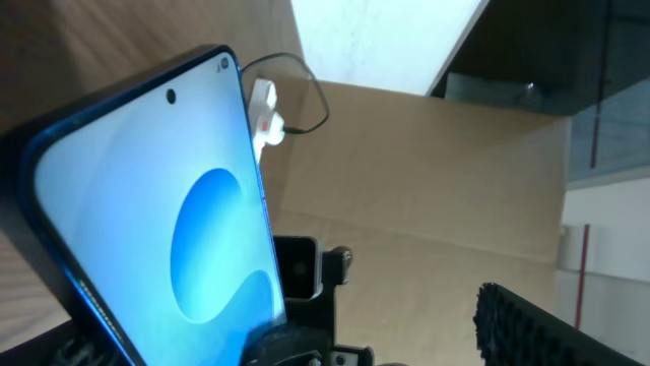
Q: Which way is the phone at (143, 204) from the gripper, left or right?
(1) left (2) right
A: 1
